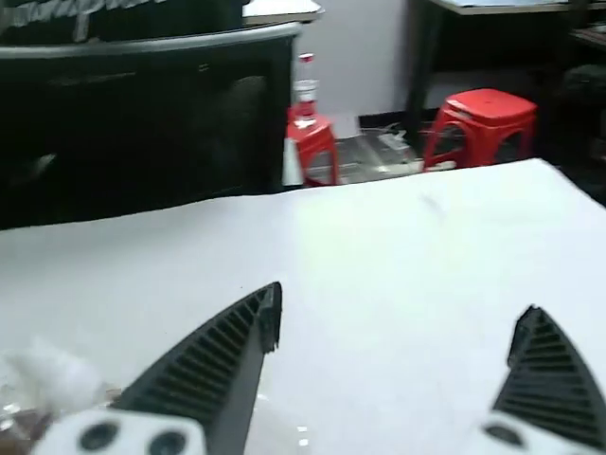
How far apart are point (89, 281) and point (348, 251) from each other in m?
0.254

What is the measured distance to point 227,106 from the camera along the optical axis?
51.9 cm

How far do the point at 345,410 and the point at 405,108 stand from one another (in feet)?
6.458

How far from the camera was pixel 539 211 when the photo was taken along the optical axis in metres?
0.484

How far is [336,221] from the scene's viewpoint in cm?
47.6

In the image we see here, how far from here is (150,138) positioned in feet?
1.708

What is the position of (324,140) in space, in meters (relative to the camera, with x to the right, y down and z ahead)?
(0.042, -0.281, 1.376)

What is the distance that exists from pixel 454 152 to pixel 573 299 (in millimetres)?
1325

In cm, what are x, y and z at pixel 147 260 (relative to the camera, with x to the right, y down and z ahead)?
(-16.6, 3.3, 43.3)

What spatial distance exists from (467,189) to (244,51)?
302 mm

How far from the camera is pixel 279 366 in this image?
1.089ft

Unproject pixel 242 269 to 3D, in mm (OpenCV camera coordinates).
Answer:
(-67, 41, 419)

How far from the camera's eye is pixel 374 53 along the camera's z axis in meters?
1.903

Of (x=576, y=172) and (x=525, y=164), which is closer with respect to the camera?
(x=525, y=164)

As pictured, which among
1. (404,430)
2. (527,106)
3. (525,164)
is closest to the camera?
(404,430)

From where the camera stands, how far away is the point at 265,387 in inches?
12.53

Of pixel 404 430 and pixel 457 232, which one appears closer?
pixel 404 430

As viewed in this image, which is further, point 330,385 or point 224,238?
point 224,238

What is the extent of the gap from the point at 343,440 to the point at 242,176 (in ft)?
1.409

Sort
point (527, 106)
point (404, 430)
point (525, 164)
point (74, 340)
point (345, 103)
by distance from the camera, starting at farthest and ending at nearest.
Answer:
point (345, 103)
point (527, 106)
point (525, 164)
point (74, 340)
point (404, 430)

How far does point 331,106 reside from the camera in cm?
203.1

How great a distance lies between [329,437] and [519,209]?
342mm

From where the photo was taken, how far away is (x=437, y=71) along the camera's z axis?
6.251ft
